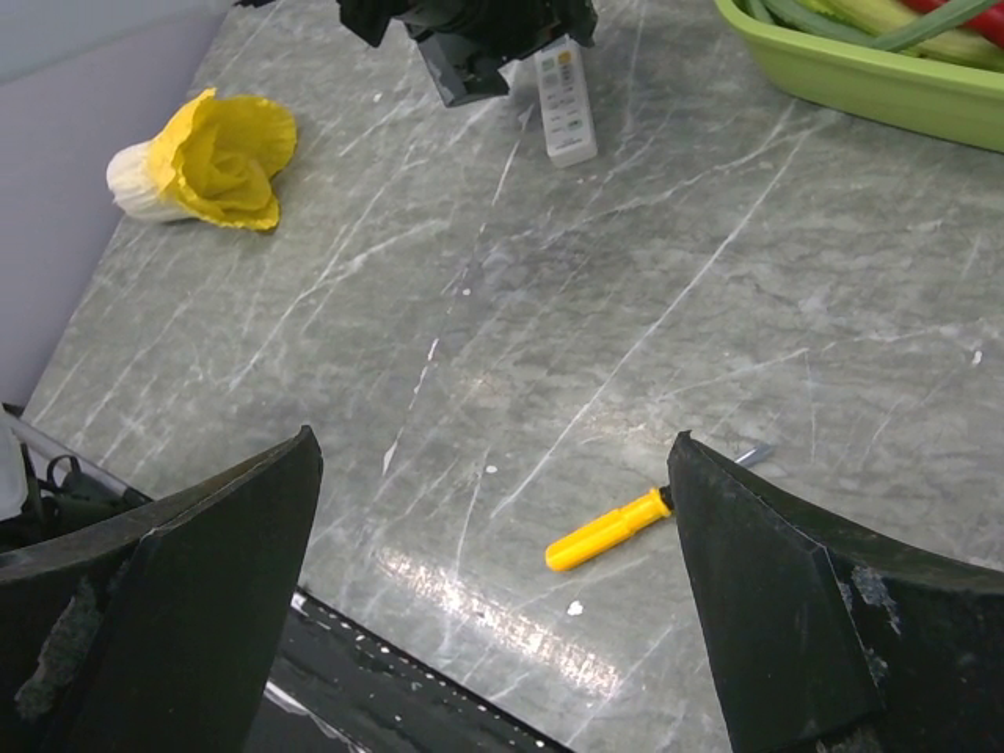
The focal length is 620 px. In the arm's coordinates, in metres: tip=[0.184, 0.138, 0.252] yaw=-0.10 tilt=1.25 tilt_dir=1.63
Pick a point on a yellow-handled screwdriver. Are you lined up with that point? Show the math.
Yellow-handled screwdriver: at (612, 529)
Spot straight below the gripper: (688, 531)
Offset right in the picture: about -0.041 m
Offset up in the picture: about 0.002 m
Picture right, in the arm's axes = (cos(yaw), sin(yaw)) = (cos(-0.10), sin(-0.10)) = (0.995, -0.100)
Picture up, in the arm's axes = (-sin(yaw), cos(yaw)) = (0.100, 0.995)
Move = offset right * picture right + offset up * picture up = -0.041 * (0.995, -0.100) + 0.002 * (0.100, 0.995) = (-0.041, 0.006) m
New position = tip + move = (0.184, 0.138) + (-0.041, 0.006) = (0.143, 0.144) m
Distance to move = sqrt((-0.041)^2 + 0.006^2) = 0.041 m
Lined up (within 0.02 m)? 0.041 >= 0.02, so no
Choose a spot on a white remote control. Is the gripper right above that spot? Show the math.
White remote control: at (570, 134)
Spot straight below the gripper: (688, 531)
Offset right in the picture: about -0.059 m
Offset up in the picture: about 0.292 m
Picture right, in the arm's axes = (cos(yaw), sin(yaw)) = (cos(-0.10), sin(-0.10)) = (0.995, -0.100)
Picture up, in the arm's axes = (-sin(yaw), cos(yaw)) = (0.100, 0.995)
Move = offset right * picture right + offset up * picture up = -0.059 * (0.995, -0.100) + 0.292 * (0.100, 0.995) = (-0.030, 0.296) m
New position = tip + move = (0.184, 0.138) + (-0.030, 0.296) = (0.154, 0.434) m
Distance to move = sqrt((-0.030)^2 + 0.296^2) = 0.298 m
Lined up (within 0.02 m)? 0.298 >= 0.02, so no
